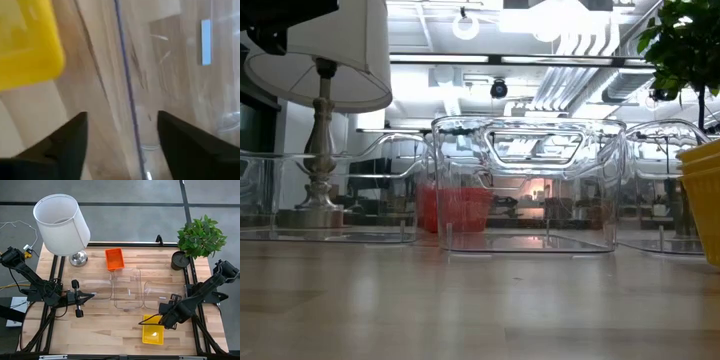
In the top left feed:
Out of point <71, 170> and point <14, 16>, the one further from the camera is point <14, 16>.
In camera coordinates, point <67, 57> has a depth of 174 millimeters.
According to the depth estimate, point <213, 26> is 191 millimeters from the camera.
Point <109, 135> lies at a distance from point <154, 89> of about 70 millimeters.
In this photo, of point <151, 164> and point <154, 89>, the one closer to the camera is point <154, 89>.
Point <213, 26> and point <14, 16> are 189 millimeters apart.
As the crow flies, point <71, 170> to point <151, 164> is 183 millimeters.
